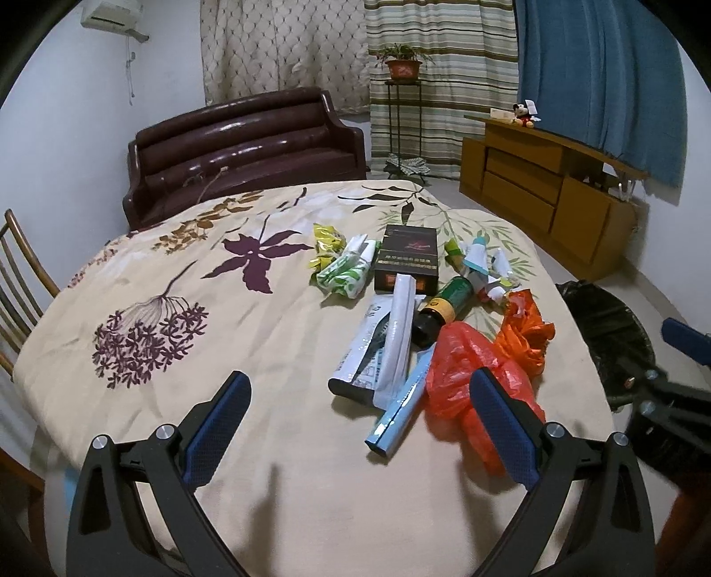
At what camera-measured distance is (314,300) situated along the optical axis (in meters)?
0.235

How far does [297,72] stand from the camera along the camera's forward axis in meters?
1.840

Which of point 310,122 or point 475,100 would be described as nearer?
point 475,100

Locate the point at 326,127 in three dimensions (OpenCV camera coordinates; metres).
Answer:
(-0.308, -1.572, 2.141)

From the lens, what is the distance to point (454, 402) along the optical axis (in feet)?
0.422

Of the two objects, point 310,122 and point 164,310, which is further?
point 310,122

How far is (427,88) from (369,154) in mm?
915

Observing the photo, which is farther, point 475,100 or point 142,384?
point 475,100

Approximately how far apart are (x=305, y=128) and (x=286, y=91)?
423 mm

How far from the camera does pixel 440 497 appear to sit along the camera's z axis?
0.360 feet

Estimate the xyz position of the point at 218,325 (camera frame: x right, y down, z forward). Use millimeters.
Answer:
(-123, 23, 215)

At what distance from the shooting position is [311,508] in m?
0.109

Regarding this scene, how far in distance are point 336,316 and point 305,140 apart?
7.700 feet

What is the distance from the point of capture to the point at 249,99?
1.755 meters

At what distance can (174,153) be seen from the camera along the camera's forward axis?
1615 millimetres

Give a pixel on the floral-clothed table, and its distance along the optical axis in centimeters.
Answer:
(177, 283), 26.5 centimeters

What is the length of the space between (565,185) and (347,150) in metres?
1.618

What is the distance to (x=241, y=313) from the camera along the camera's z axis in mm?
226
